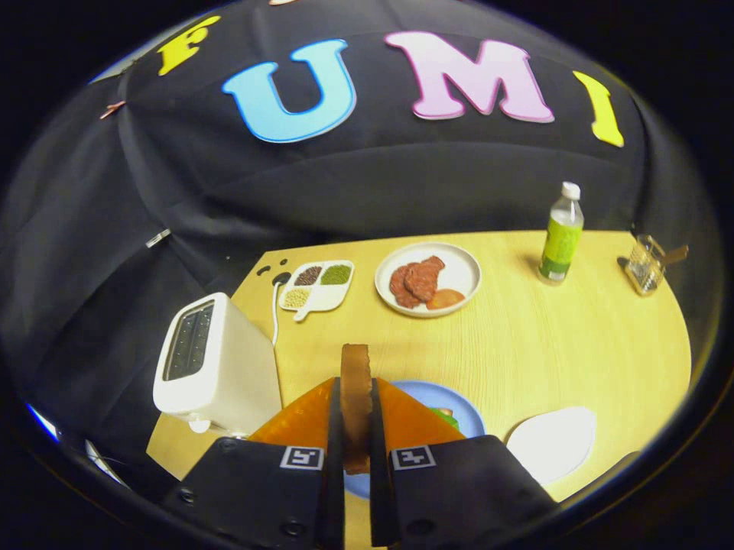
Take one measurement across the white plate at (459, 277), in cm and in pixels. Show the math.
Real size ≈ 20.7 cm
Edges: (375, 279), (480, 279)
Size in pixels = 480 - 375 = 105 px
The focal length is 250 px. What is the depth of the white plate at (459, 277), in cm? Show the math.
Distance from the camera = focal length * real size / size in pixels = 250 * 20.7 / 105 = 49.3 cm
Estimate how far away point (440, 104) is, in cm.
37.7
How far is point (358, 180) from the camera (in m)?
0.58
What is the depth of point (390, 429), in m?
0.09
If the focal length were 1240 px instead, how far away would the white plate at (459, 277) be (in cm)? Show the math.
Distance from the camera = focal length * real size / size in pixels = 1240 * 20.7 / 105 = 244.5 cm
